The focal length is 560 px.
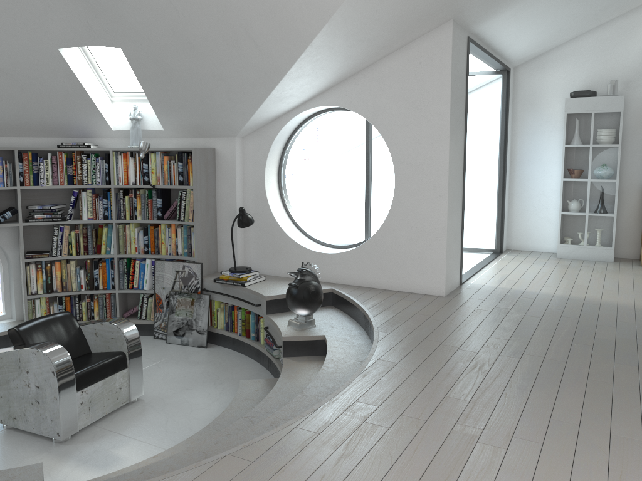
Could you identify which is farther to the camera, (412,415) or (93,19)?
(93,19)

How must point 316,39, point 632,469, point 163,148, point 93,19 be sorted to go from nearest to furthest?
point 632,469
point 316,39
point 93,19
point 163,148

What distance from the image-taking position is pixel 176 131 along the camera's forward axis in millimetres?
6031

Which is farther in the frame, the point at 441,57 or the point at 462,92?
the point at 462,92

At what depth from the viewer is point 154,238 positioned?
19.9 ft

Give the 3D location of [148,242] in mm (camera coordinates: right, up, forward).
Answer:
(-1880, -206, 6071)

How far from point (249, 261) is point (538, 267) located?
3332 mm

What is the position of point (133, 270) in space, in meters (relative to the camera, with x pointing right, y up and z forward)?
(-2.05, -0.51, 6.08)

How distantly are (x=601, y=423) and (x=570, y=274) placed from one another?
12.0ft

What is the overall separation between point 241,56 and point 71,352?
2734mm

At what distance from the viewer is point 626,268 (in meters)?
6.35

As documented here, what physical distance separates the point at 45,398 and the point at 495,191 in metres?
27.0

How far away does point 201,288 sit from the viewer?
5.82 meters

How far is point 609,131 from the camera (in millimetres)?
26185

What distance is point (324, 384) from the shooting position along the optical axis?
3550 mm

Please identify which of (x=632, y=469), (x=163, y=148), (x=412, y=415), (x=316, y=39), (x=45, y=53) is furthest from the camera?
(x=163, y=148)

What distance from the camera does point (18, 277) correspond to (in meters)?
6.05

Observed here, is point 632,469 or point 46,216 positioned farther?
point 46,216

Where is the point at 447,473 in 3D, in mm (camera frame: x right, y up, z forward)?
(510, -1010, 2243)

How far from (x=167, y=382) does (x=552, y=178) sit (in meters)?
5.43

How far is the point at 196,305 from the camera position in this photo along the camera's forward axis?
228 inches

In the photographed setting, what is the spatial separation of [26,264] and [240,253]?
2.27 m

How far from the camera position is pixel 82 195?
596cm
